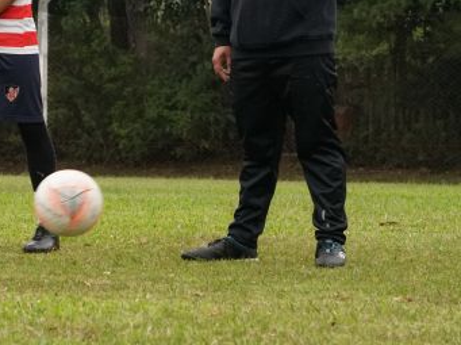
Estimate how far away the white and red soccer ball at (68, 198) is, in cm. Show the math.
Opposite edges: (33, 203), (103, 203)
Actual size ≈ 31.7 cm
Size in pixels = 103 − 33 = 70 px
Focal length ≈ 2170 px
Depth = focal length × actual size / size in pixels = 2170 × 31.7 / 70 = 982.7 cm
